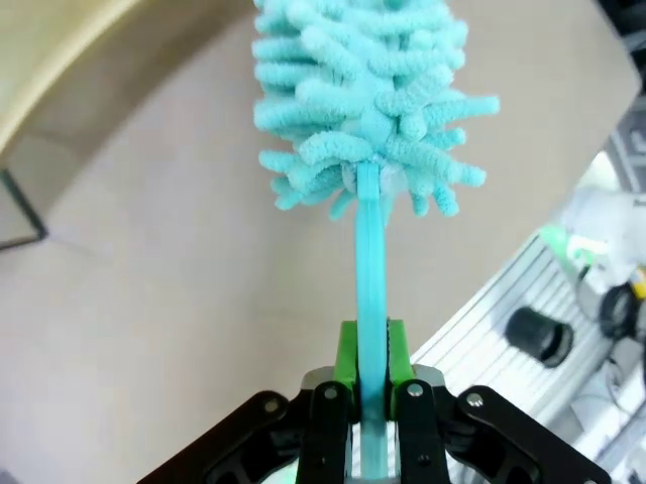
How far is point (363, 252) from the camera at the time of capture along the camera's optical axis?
126 millimetres

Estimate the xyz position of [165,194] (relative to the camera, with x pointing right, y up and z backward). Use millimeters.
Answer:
(-152, 51, -327)

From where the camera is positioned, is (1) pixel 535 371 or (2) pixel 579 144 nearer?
(2) pixel 579 144

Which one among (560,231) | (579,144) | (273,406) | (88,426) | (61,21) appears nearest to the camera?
(273,406)

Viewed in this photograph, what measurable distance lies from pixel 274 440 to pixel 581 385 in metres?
0.834

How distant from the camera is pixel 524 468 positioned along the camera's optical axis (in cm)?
7.4

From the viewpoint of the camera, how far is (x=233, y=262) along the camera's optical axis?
34.6 cm

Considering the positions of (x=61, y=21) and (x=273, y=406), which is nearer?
(x=273, y=406)

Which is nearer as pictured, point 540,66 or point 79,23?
point 79,23

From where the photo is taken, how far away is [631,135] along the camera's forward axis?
49.49 inches

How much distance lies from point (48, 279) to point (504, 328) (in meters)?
0.669

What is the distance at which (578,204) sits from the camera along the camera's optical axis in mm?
536

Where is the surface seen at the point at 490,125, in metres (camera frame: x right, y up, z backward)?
(0.188, 0.138, -0.369)

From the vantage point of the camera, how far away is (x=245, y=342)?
359 mm

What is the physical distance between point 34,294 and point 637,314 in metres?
1.075

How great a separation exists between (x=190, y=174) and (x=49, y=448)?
0.418 m

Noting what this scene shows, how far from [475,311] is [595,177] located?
35.2 cm

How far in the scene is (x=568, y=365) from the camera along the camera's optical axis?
616 millimetres

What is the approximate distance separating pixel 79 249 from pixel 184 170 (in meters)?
0.140

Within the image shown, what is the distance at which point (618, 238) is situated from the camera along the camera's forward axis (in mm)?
457

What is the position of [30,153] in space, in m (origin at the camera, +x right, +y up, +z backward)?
(-0.314, 0.101, -0.293)

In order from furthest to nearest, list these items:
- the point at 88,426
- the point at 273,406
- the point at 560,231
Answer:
the point at 560,231 > the point at 88,426 > the point at 273,406

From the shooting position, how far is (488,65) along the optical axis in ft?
1.178
